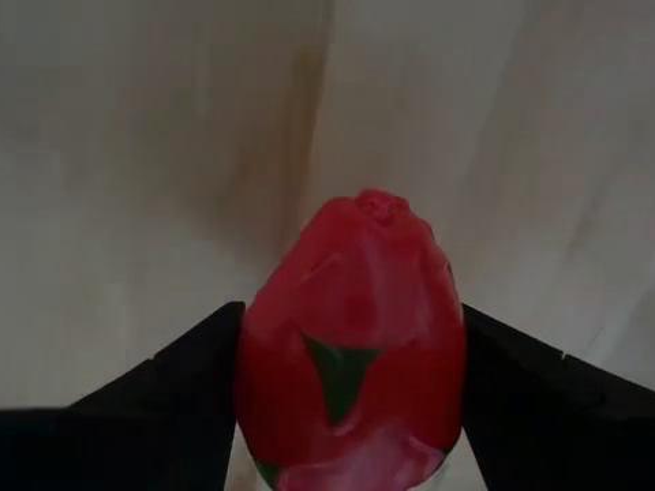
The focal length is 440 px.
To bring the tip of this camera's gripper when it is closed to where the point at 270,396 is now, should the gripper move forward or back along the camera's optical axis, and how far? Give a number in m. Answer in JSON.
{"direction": "back", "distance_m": 0.033}

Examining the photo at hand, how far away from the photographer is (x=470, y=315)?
97 mm

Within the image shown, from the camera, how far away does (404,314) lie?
75mm

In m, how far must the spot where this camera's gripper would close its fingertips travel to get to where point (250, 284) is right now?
0.03

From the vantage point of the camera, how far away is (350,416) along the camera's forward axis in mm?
73

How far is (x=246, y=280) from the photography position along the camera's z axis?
0.400 feet

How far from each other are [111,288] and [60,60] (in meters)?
0.06

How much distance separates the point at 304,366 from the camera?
7.4 cm

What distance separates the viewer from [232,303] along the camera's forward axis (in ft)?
0.33

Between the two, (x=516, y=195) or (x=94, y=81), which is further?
(x=516, y=195)

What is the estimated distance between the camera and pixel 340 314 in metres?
0.07

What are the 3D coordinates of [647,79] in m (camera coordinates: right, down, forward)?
(0.084, -0.044, 0.121)

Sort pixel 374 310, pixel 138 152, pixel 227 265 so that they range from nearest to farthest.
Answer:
1. pixel 374 310
2. pixel 138 152
3. pixel 227 265

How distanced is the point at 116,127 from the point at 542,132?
0.11m

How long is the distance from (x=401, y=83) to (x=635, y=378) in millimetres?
178

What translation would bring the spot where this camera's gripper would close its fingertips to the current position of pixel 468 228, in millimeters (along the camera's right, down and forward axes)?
(37, -25, 22)

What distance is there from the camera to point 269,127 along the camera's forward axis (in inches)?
4.01

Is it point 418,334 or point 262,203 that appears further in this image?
point 262,203

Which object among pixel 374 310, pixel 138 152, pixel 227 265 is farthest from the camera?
pixel 227 265

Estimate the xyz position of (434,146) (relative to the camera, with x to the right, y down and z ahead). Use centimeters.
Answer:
(2.7, -2.5, 11.5)

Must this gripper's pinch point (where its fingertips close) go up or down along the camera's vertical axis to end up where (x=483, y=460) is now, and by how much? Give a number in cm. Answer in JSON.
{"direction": "down", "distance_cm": 2.1}

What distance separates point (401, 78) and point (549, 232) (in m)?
0.07

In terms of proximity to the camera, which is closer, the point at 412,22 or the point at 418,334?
the point at 418,334

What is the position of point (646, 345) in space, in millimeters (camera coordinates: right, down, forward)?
(131, 41, 187)

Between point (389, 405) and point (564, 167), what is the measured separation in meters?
0.09

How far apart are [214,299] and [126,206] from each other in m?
0.04

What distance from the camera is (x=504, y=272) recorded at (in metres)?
0.14
